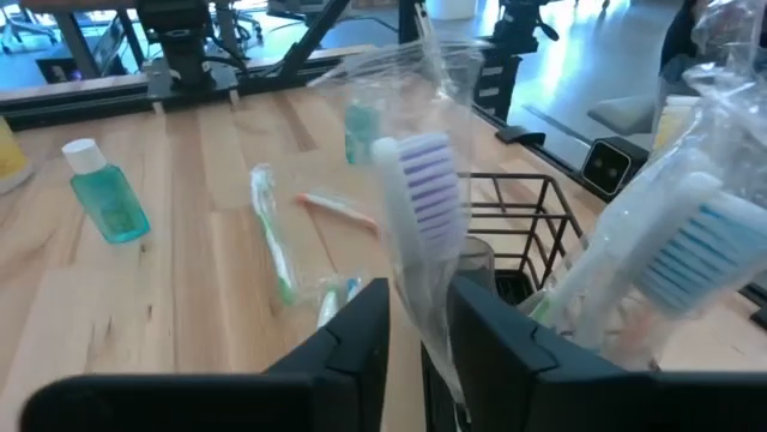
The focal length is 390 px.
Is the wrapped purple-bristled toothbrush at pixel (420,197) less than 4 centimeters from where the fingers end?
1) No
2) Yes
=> 2
